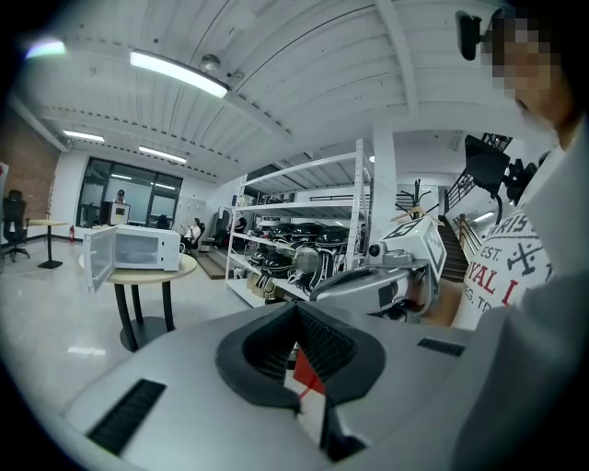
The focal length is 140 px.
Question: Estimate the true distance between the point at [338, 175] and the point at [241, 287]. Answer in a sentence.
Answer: It comes to 7.2 feet.

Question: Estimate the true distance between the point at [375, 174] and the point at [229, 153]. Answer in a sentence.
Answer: It comes to 11.3 feet.

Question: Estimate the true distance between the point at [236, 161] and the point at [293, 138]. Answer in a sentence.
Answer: It comes to 6.8 feet.

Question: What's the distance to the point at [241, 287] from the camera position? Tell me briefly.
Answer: 7.1 feet.

